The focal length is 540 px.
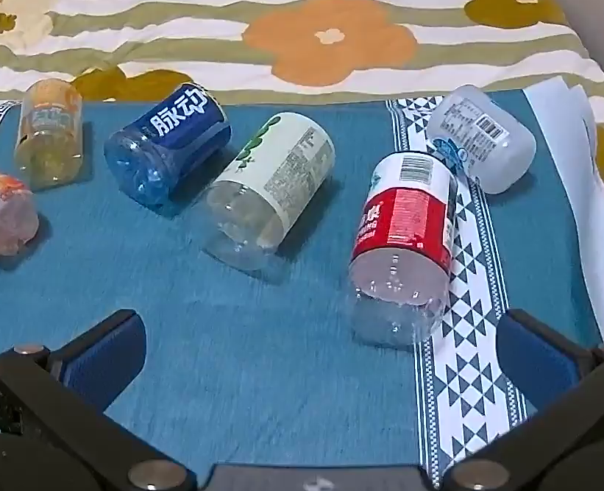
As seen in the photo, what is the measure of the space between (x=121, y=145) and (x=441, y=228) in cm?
23.3

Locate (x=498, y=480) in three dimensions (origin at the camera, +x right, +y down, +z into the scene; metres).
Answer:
(0.023, 0.029, 0.059)

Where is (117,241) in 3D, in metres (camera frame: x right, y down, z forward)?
(-0.141, -0.001, 0.404)

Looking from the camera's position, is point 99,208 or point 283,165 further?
point 99,208

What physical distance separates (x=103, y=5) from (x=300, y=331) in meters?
0.916

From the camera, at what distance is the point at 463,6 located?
0.944 metres

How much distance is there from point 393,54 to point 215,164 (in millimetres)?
517

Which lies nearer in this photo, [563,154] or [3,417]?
[3,417]

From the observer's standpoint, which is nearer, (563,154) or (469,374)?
(469,374)

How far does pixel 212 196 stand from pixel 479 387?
21.7 centimetres

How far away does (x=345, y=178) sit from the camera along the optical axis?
1.443 ft

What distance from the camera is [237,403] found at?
32.9 centimetres

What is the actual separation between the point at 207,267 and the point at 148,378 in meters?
0.093

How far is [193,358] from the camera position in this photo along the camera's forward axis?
0.347 m

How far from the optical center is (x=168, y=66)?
2.777ft

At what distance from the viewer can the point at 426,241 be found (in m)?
0.328

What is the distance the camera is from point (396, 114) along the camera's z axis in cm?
48.9

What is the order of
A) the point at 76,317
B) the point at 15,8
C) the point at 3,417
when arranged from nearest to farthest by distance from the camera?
the point at 3,417 < the point at 76,317 < the point at 15,8

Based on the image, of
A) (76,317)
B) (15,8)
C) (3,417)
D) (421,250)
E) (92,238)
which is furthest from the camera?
(15,8)

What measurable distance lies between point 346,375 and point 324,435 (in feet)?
0.138

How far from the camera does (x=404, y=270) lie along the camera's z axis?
1.073 ft

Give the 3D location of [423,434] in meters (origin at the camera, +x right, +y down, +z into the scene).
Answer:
(0.072, 0.116, 0.314)

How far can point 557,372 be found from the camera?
0.099 m
